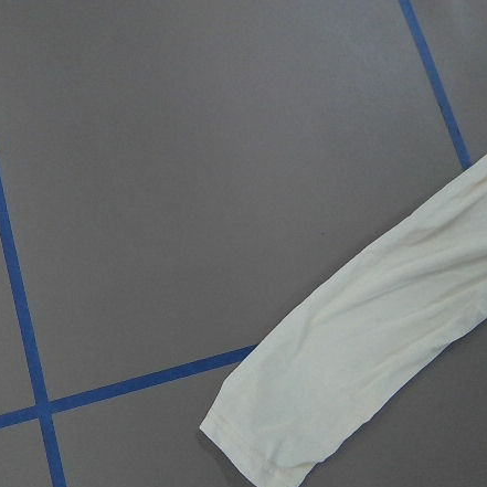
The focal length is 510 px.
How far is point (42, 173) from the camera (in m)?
0.436
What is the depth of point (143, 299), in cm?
42.1
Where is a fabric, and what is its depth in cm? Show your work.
Pixel: (476, 245)
Edge pixels: (364, 250), (445, 346)
Size in the image = sqrt((445 - 364)^2 + (346 - 250)^2) = 126 px
Physical size: about 10.1 cm
Distance = focal length * physical size / size in the image = 510 * 10.1 / 126 = 40.9 cm
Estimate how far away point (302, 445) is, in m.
0.399
